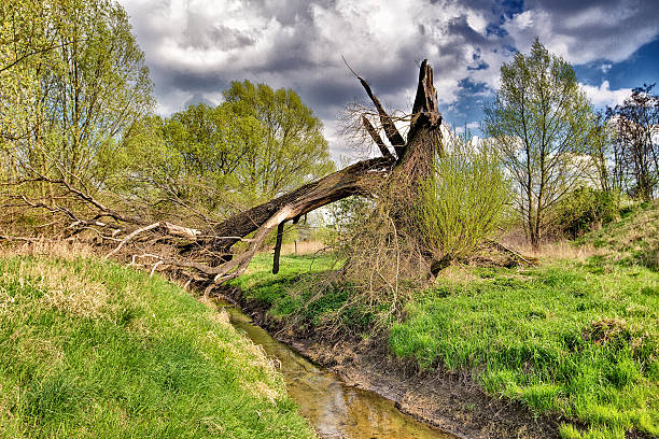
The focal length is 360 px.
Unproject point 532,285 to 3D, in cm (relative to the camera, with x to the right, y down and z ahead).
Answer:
(485, 158, 862)

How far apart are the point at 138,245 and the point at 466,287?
8.13 meters

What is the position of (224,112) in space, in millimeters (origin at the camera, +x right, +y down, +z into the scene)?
(-6328, -6458, 21734)

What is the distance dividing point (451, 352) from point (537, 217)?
14.3 meters

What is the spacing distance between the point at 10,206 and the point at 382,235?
331 inches

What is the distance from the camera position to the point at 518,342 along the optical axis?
585 centimetres

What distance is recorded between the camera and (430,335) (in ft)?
23.1

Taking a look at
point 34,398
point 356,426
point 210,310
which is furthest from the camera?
point 210,310

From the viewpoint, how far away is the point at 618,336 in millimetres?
5277

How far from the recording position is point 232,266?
9.42 metres

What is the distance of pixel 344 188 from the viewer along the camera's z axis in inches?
421

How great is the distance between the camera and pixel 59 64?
36.1 feet

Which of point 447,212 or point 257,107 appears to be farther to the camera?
point 257,107

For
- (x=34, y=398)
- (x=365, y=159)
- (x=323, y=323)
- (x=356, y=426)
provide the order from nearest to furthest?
(x=34, y=398) < (x=356, y=426) < (x=323, y=323) < (x=365, y=159)

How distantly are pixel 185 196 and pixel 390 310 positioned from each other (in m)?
8.36

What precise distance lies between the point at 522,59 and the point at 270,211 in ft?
52.2

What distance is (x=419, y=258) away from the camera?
30.1ft

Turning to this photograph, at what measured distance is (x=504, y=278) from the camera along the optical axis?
9758 millimetres

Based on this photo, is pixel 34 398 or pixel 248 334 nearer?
pixel 34 398

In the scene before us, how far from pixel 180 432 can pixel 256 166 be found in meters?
21.7

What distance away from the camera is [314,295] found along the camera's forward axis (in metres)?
10.3

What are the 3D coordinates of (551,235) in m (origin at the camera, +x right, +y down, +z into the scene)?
(12.15, 0.85, 19.70)
